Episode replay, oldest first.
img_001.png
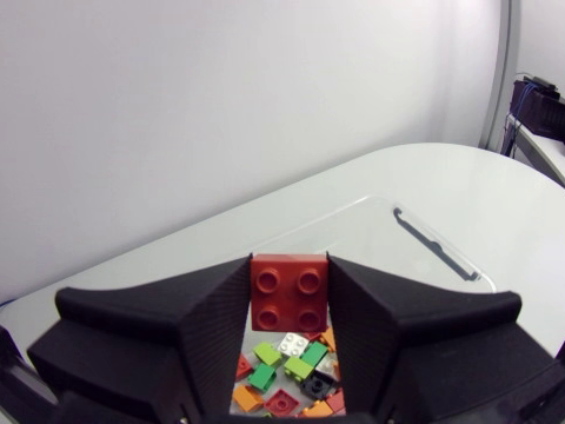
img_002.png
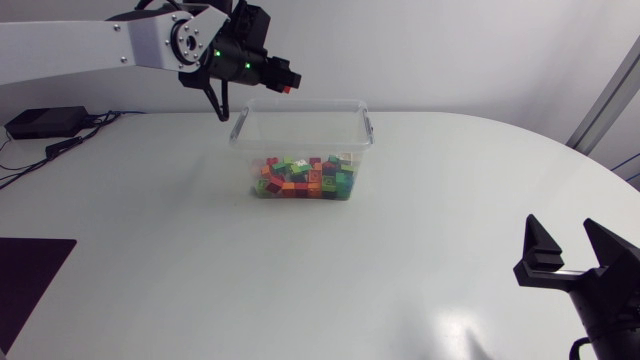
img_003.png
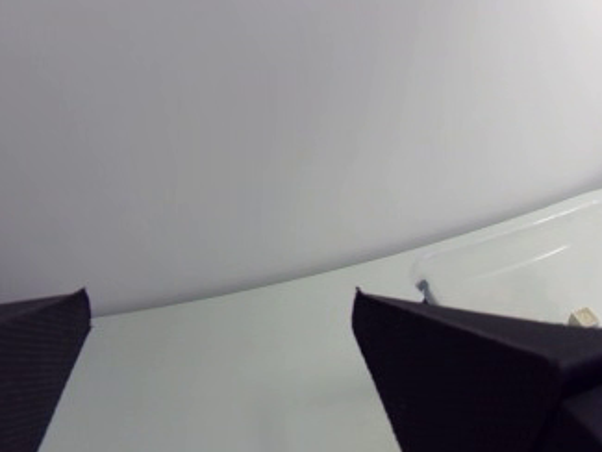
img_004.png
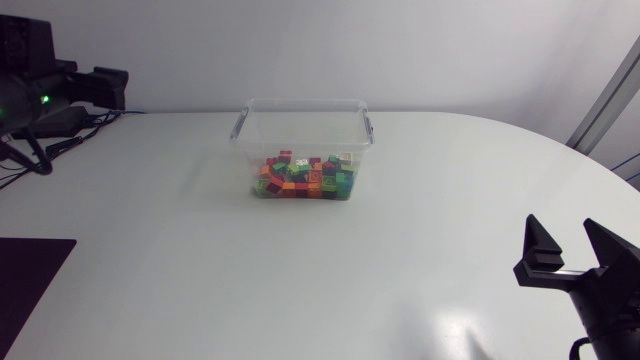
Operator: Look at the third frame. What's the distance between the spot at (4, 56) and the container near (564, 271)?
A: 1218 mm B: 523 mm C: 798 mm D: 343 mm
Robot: C
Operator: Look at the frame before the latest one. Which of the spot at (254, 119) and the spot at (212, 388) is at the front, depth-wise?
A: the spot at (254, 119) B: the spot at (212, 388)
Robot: B
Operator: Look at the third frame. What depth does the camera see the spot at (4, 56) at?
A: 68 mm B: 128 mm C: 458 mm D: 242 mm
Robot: C
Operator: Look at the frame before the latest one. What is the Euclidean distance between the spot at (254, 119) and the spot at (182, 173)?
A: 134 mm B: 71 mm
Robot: A
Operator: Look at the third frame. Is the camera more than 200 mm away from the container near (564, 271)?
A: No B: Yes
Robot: B
